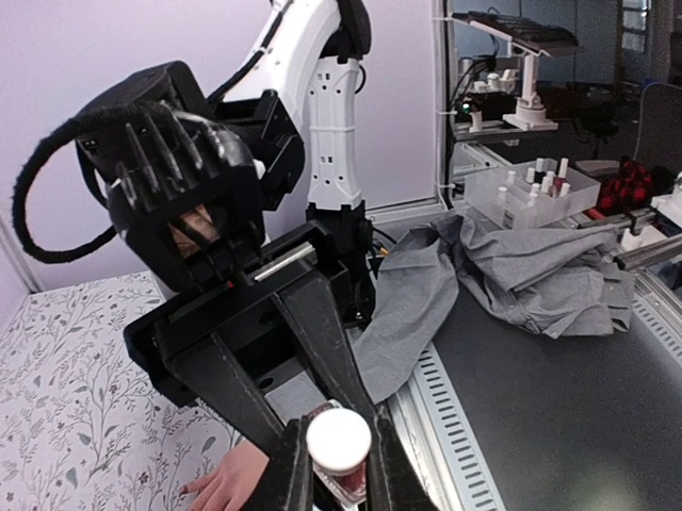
How far back from the lens is the crumpled grey garment at 512,277 in cm? Reply in plain English.
I'd estimate 46.3 cm.
Has the white cap at 338,440 got more than 17 cm of space between it and the camera? True or false?
False
If I'm looking through this camera, how far away is point 584,201 in cm? Reply in plain English.
It's 67.0 cm away.
Which has more distance from the camera: point 228,43 or point 363,352? Reply in plain English.
That would be point 228,43.
what depth is point 283,260 at
Give it in cm. Reply in plain English.
Depth: 14.8 cm.
how far between the white cap at 338,440 and point 228,43
Give it in cm. Reply in plain English.
They're about 63.5 cm apart.
From this vantage point, how far off is point 497,94 in cm? Reply in plain English.
It's roughly 106.1 cm from the lens.
Estimate the real-world distance between point 139,404 and the crumpled grey garment at 512,277. Give it in cm. Reply in plain English.
Close to 54.2 cm.
